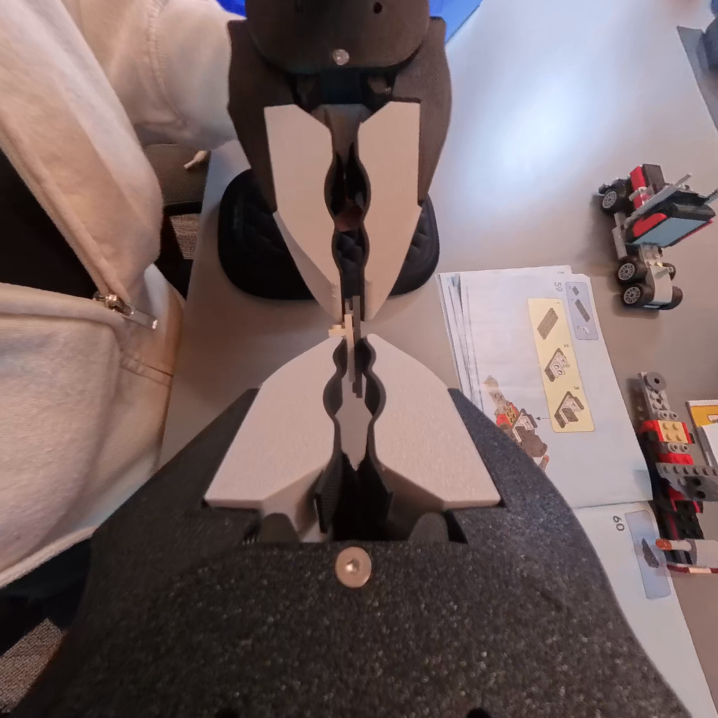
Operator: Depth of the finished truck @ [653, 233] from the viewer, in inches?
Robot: 10.2 inches, roughly.
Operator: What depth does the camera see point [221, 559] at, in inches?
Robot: 2.0 inches from the camera.
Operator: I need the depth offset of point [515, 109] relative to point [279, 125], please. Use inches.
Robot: It's 8.2 inches farther away.
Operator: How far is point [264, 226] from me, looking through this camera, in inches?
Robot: About 9.5 inches from the camera.
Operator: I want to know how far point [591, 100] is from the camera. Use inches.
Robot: 13.7 inches from the camera.
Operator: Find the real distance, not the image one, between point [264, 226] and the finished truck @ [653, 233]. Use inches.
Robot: About 12.9 inches apart.
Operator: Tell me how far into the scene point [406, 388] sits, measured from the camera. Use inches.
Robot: Close to 3.8 inches.
